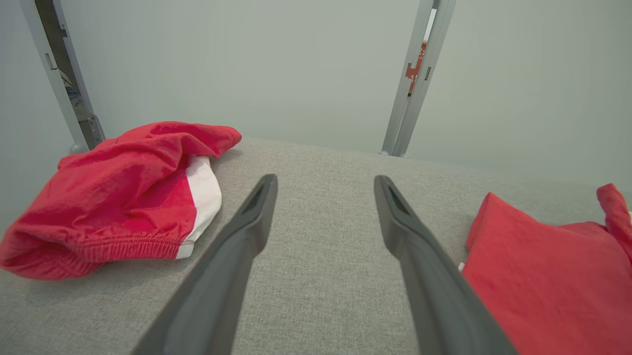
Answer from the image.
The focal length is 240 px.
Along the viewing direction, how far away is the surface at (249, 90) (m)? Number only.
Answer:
0.693
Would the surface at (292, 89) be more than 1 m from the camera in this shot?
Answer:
no
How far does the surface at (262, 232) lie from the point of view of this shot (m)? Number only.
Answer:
0.082
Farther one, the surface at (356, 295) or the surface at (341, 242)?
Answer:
surface at (341, 242)
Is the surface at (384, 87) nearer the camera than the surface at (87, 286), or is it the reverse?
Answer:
surface at (87, 286)
